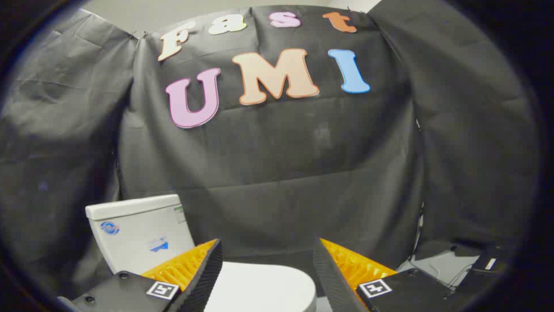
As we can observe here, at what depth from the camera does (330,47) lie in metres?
0.803

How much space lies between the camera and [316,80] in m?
0.780

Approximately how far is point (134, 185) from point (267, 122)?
727 millimetres

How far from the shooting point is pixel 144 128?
2.554 feet

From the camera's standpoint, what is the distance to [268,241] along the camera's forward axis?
2.321ft

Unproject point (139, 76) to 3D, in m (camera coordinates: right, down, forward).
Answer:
(-0.830, -0.586, 0.812)

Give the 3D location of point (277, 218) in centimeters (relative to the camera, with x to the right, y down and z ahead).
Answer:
(0.5, 29.2, 72.9)

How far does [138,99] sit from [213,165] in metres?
0.666

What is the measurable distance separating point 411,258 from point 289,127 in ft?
3.537

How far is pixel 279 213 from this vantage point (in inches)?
28.88

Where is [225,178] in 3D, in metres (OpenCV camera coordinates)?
(-0.213, 0.104, 0.754)

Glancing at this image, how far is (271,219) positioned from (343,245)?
35.5cm

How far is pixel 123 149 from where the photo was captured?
73.5 cm

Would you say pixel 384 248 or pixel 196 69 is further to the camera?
pixel 196 69

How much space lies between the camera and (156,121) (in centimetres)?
78.3

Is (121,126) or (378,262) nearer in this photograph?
(378,262)

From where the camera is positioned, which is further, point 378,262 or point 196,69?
point 196,69

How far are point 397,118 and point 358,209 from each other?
590mm

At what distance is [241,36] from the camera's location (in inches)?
31.09

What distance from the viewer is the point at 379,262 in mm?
669

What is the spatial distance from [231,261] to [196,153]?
0.579 metres
